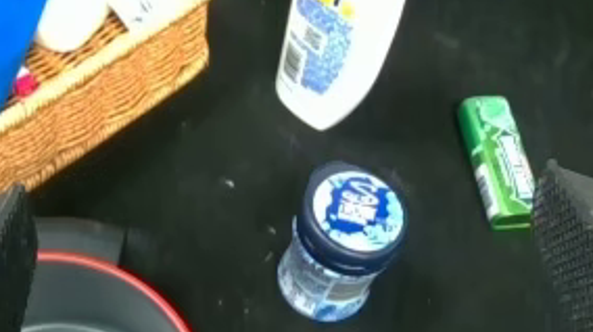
narrower than 90mm, the blue cap at pixel (351, 220)?
a) Yes
b) No

a)

